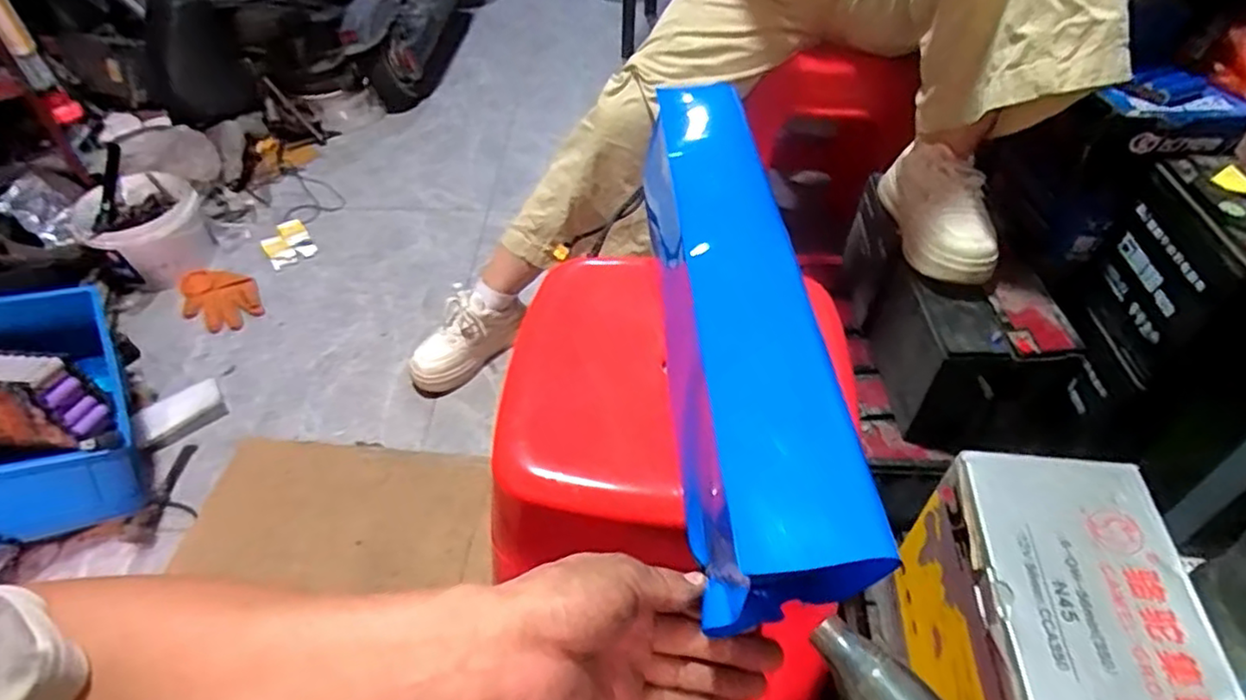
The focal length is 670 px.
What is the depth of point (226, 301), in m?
1.298
